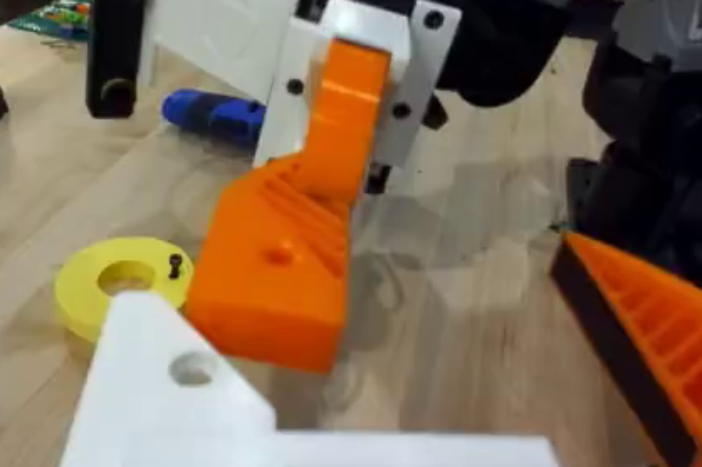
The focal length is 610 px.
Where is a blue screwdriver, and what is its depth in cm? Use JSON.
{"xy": [217, 111], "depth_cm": 55.6}
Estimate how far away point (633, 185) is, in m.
0.427
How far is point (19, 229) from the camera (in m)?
0.457
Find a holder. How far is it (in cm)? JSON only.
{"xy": [178, 398], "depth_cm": 13.5}
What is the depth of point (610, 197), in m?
0.445
